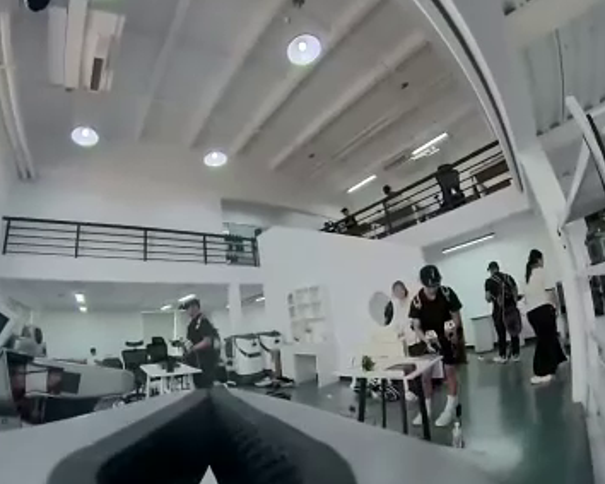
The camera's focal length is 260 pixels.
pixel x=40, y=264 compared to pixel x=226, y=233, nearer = Pixel x=40, y=264
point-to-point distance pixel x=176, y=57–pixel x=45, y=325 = 27.2 feet
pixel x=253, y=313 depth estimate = 24.4 feet
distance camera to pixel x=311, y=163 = 27.5 feet
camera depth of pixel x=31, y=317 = 15.4 feet
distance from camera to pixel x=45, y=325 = 16.2 feet
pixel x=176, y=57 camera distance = 13.3 feet
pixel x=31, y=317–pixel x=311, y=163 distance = 33.5 feet
